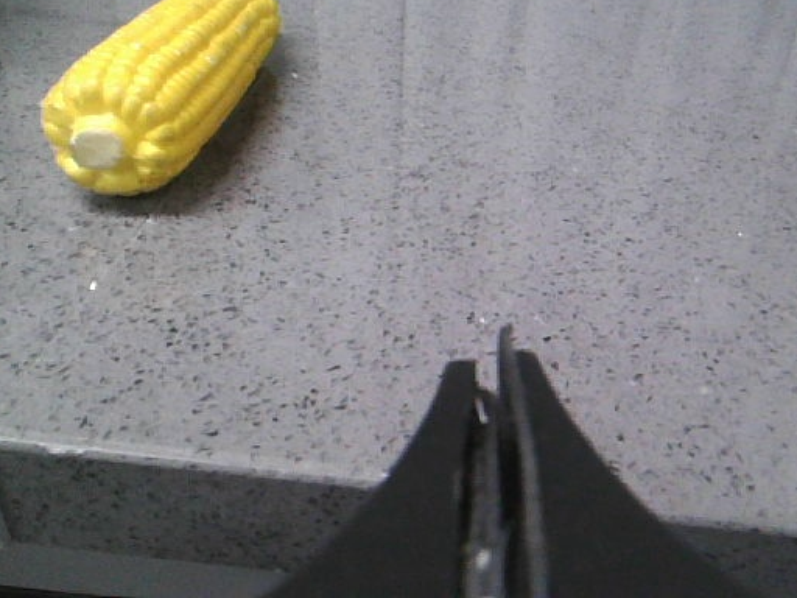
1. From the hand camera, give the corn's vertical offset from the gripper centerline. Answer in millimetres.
Up 12 mm
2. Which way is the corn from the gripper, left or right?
Left
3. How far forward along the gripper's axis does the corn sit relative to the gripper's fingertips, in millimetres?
145 mm
